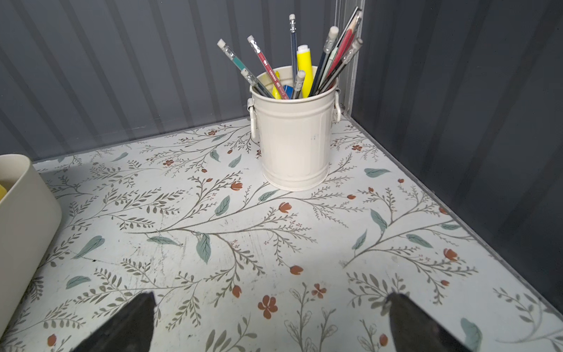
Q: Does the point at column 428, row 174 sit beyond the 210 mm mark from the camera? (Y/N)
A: Y.
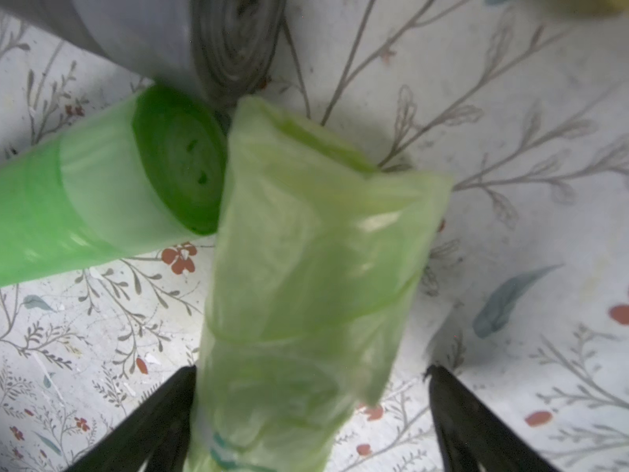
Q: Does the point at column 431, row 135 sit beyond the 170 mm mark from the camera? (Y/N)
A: N.
